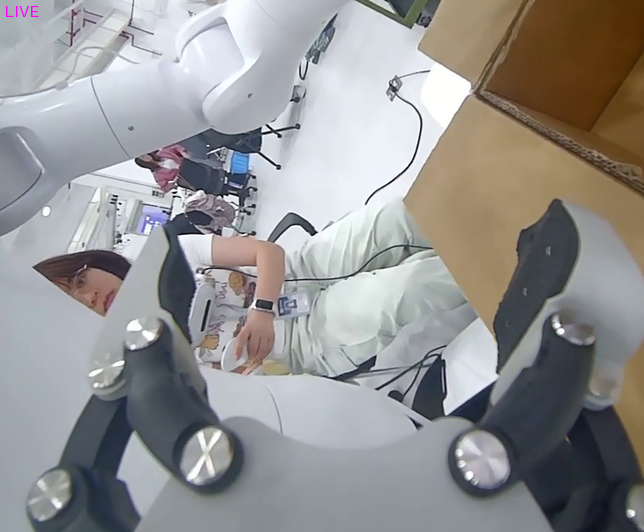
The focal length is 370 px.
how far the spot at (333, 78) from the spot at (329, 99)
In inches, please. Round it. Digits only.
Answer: 7
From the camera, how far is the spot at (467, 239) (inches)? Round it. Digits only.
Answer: 11
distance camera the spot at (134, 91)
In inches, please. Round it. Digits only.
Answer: 14
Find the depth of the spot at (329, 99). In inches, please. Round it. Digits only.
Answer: 110
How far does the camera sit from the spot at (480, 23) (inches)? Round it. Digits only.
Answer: 11
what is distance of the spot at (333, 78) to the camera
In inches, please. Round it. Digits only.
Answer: 109
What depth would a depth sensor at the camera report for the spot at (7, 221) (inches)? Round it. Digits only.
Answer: 15
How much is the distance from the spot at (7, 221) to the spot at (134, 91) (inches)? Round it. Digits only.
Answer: 7
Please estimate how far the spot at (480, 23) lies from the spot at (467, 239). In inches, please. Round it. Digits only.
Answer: 8
